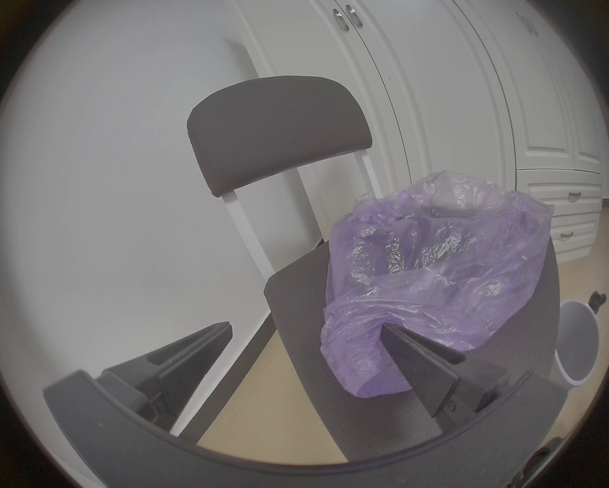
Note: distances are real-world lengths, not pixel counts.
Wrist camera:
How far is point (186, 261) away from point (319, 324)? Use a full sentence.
The vector from point (186, 261) to point (319, 324) has a length of 0.480 m.

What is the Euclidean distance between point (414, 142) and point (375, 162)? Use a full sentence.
Measured in 3D, the distance from point (414, 142) to point (375, 162) is 0.144 m.

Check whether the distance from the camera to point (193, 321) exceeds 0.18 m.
yes

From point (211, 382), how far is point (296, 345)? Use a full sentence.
Measured in 3D, the distance from point (211, 382) to point (296, 345) is 0.574 m.

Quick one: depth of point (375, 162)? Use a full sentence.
Point (375, 162) has a depth from the camera of 0.491 m.

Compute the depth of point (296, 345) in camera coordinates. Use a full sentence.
Seen from the camera, point (296, 345) lies at a depth of 0.154 m.

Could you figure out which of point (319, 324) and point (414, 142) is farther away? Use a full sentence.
Of point (319, 324) and point (414, 142), the more distant from the viewpoint is point (414, 142).

